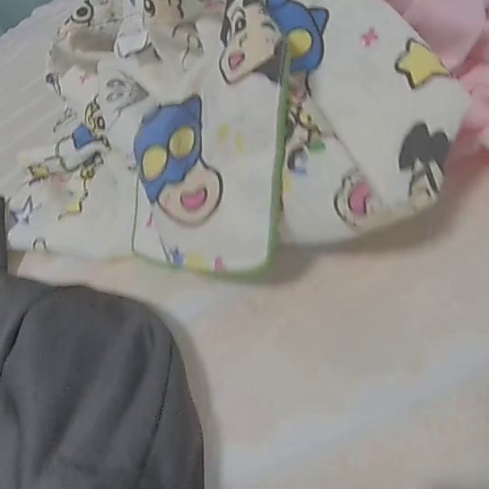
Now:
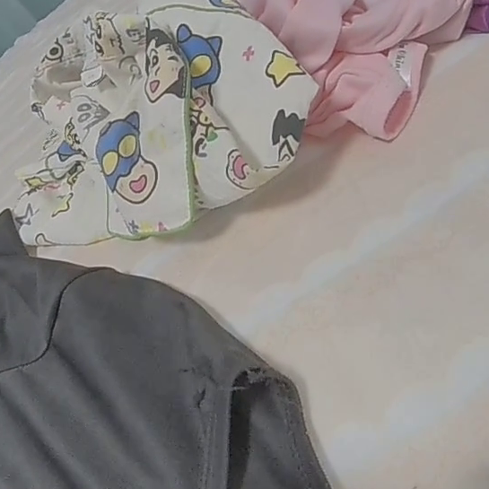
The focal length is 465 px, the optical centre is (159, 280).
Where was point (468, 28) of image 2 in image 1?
out of view
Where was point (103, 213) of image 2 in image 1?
[128, 226]
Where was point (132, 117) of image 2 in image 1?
[192, 102]
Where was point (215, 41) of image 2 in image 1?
[320, 15]
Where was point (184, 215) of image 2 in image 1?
[257, 252]
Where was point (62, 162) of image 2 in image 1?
[76, 150]
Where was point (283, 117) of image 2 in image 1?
[422, 133]
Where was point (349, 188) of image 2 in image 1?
[485, 245]
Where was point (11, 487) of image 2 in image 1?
out of view
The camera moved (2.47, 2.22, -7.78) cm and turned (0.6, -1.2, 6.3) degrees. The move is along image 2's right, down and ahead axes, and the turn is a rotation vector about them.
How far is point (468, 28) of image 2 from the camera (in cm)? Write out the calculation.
Same point in image 1: out of view, so can't triangulate
Estimated depth ≈ 23.6 cm
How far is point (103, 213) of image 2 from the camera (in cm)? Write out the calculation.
Same point in image 1: (128, 226)
Lens distortion: small
Corrected for the turn = (128, 226) rotated by (-0.6, 1.2, -6.3) degrees = (132, 234)
Shift in x = 132 − 103 = 29 px
Pixels from centre = 132 − 159 = -27 px
Depth = (focal length × move right − pixels from centre × move ahead) ÷ shift = (465 × 2.47 − (-27) × (-7.78)) ÷ 29 = (1148.55 − 210.06) ÷ 29 = 938.49 ÷ 29 = 32.4 cm
